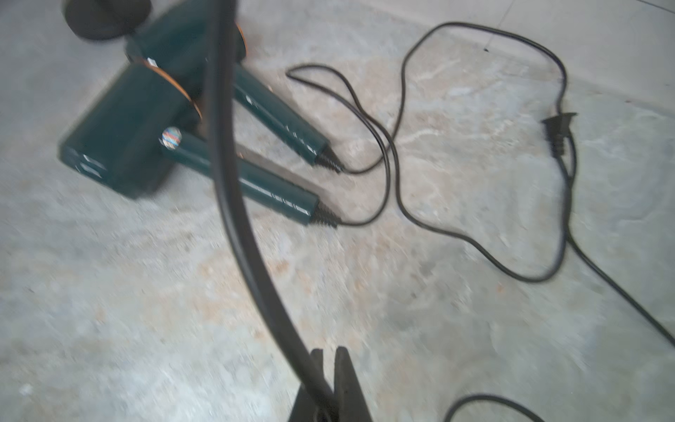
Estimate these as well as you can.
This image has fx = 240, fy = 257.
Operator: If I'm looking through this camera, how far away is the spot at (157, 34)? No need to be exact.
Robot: Around 25 centimeters.
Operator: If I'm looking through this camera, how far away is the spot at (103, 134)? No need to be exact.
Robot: Around 21 centimeters.
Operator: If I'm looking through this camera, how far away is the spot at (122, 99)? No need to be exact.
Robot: Around 22 centimeters.
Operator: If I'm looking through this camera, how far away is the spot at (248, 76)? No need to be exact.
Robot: Around 27 centimeters.
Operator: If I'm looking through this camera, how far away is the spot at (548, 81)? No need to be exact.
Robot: Around 32 centimeters.
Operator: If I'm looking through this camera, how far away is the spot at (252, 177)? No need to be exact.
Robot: Around 24 centimeters.
